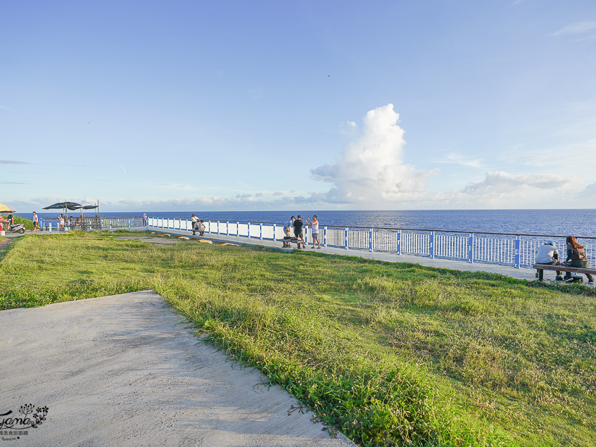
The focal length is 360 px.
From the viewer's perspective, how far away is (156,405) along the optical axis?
2957 mm

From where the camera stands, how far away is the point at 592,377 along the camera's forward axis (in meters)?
3.70

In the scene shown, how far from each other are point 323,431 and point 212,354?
1.73 metres

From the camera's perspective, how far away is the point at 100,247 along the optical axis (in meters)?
16.0

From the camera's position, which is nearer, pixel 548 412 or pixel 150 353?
pixel 548 412

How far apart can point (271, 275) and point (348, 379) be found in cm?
644

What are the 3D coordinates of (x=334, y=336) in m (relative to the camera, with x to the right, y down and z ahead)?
(0.48, 1.46, 4.55)

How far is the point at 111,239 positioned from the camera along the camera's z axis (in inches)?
793

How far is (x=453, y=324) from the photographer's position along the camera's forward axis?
5.45m

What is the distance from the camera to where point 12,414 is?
2.92 metres

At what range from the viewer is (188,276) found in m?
9.22

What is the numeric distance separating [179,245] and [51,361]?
44.7 ft

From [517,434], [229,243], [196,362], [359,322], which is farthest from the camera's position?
[229,243]

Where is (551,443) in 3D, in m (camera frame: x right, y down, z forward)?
(1.99, 1.73, 2.70)

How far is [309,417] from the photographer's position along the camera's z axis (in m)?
2.72

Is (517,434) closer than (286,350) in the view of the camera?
Yes

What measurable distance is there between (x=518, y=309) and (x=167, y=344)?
5.97 meters

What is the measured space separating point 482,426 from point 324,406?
1.25m

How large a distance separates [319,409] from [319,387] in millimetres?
272

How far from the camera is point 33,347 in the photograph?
166 inches

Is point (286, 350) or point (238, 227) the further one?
point (238, 227)

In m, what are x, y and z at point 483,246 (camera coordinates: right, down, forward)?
(6.97, 0.88, 13.02)

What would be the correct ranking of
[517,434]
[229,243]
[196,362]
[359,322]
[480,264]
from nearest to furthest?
[517,434], [196,362], [359,322], [480,264], [229,243]
